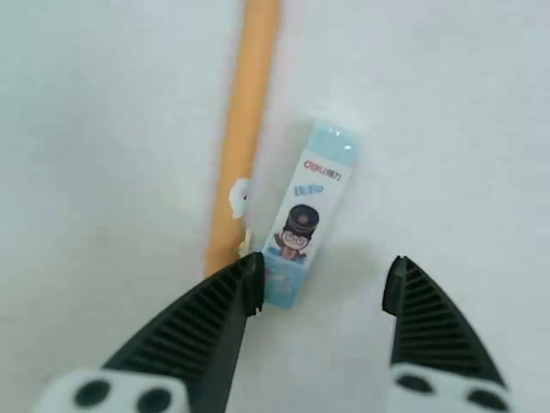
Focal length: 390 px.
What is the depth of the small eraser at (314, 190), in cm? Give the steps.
Real size ≈ 7.0 cm
Edges: (269, 302), (340, 129)
Size in the image = √((340 - 269)² + (302 - 129)²) = 187 px
Depth = focal length · real size / size in the image = 390 · 7.0 / 187 = 14.6 cm
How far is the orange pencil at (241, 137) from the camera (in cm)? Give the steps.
Real size ≈ 1.1 cm
Edges: (225, 135), (256, 140)
Size in the image = √((256 - 225)² + (140 - 135)²) = 31 px
Depth = focal length · real size / size in the image = 390 · 1.1 / 31 = 13.8 cm
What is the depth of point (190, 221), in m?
0.149
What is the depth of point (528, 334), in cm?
15.3
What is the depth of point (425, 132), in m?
0.135
